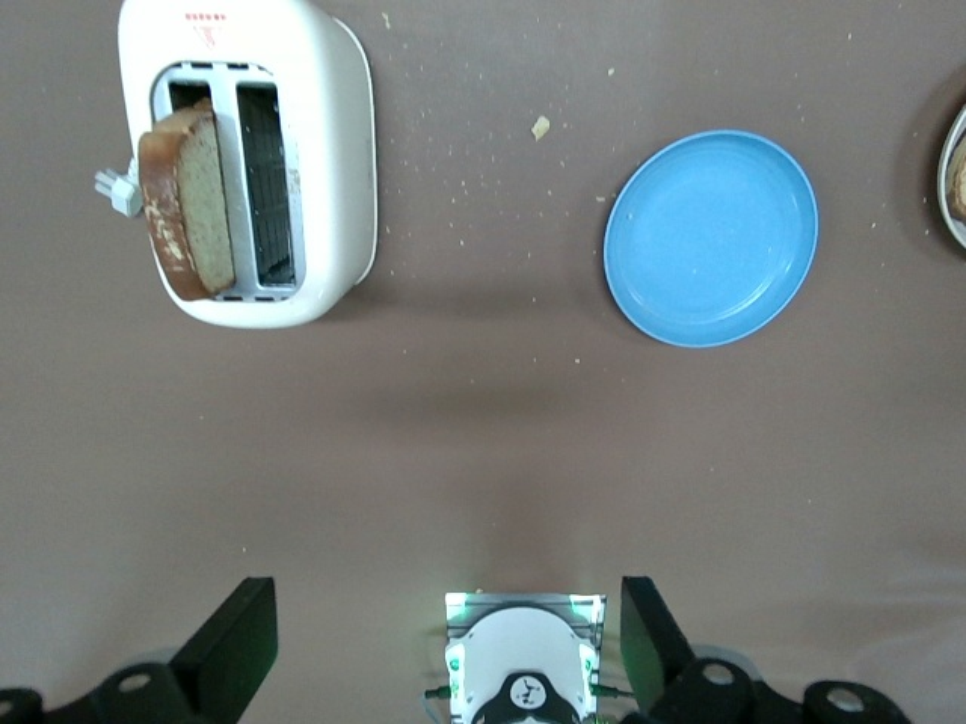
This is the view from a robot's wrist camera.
Do the fingers need to come up or go down in the wrist cam's view to aim at the toaster at (279, 68)? Answer: Up.
Quick one: lateral offset from the jaws to the bread slice at (178, 166) (millimeters)? Roughly is fine. Don't use digits. Answer: One hundred fifty-seven millimetres left.
vertical offset of the bread slice at (178, 166) from the tool axis in the gripper's frame (millimeters)? Roughly is fine. Don't use digits. Answer: One hundred fifty-eight millimetres up.
so is the toaster at (279, 68) left of the tool tip or what
(yes/no) Answer: Yes.
